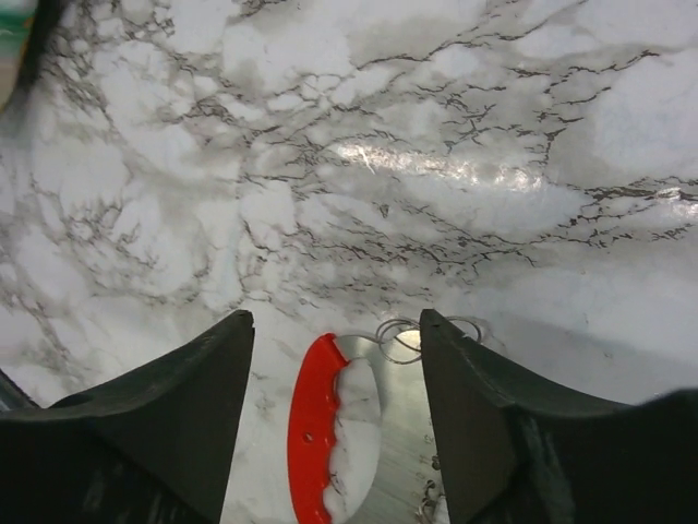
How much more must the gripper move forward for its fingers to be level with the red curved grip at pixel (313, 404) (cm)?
Roughly 1.1 centimetres.

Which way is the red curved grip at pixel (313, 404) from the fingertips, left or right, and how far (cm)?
Left 1.5 centimetres.

